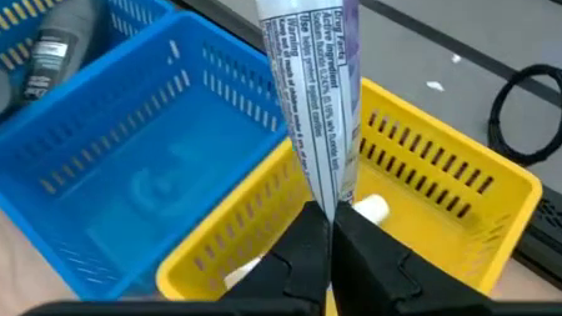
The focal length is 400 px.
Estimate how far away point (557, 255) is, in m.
0.221
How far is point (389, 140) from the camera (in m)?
0.236
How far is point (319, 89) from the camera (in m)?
0.089
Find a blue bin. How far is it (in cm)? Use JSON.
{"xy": [109, 169], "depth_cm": 26.2}
